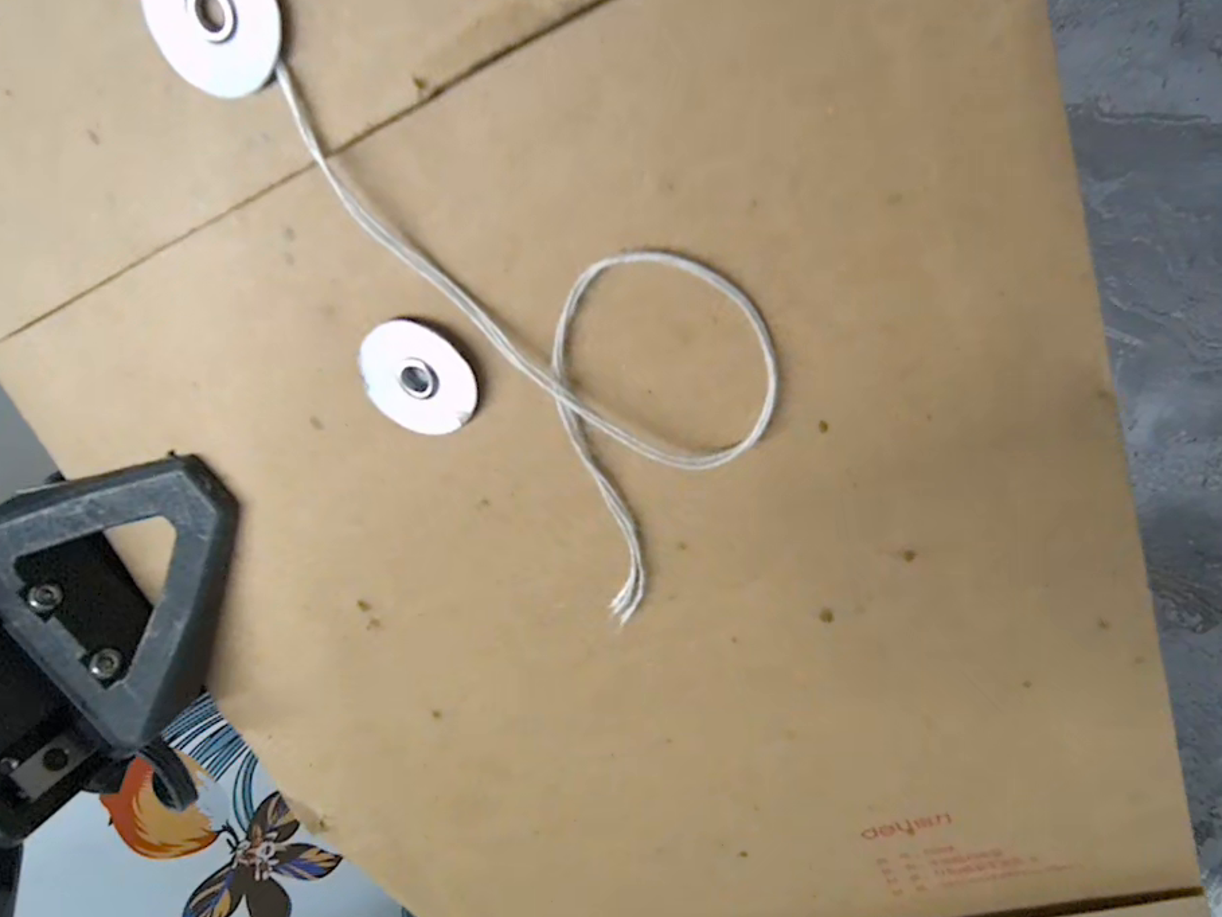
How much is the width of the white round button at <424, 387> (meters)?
about 0.025 meters

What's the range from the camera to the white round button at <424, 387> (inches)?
about 7.5 inches

